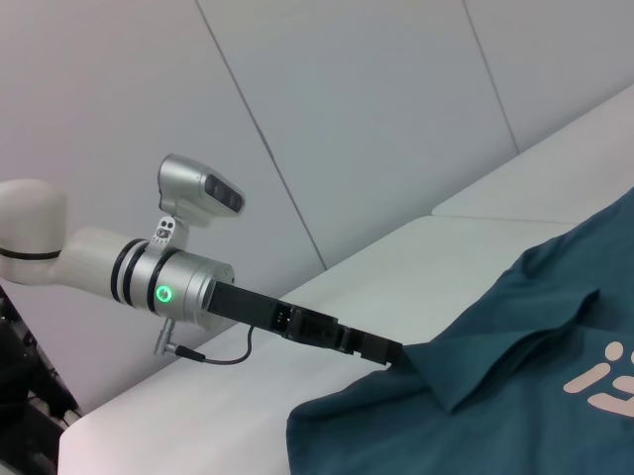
nearest pick (the point at 563,335, the point at 268,385)	the point at 563,335
the point at 605,22 distance to camera	1037 mm
the point at 320,427 distance from lens	488 mm
point-to-point distance the point at 605,22–the point at 320,427	902 mm
